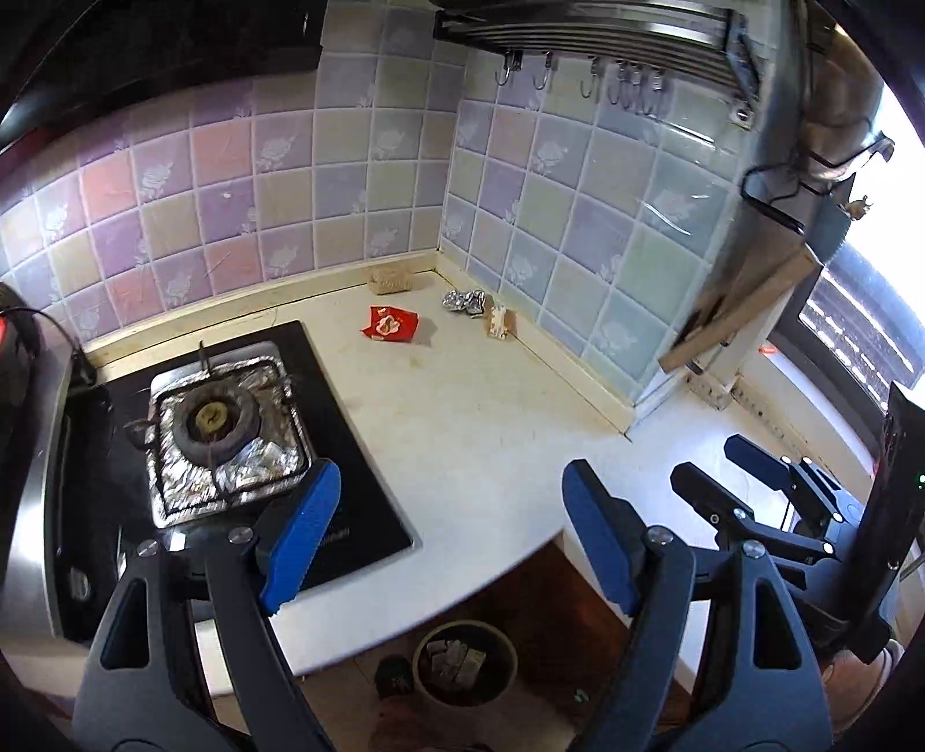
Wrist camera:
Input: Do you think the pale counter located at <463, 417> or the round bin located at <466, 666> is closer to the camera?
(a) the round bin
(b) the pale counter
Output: b
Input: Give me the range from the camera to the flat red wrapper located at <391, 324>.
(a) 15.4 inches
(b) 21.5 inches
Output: b
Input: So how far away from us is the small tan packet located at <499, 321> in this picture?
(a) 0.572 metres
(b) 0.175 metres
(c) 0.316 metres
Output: a
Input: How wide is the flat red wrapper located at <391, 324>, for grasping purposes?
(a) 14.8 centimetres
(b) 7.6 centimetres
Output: b
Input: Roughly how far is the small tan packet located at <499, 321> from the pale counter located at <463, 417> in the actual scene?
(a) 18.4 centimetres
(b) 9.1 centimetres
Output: a
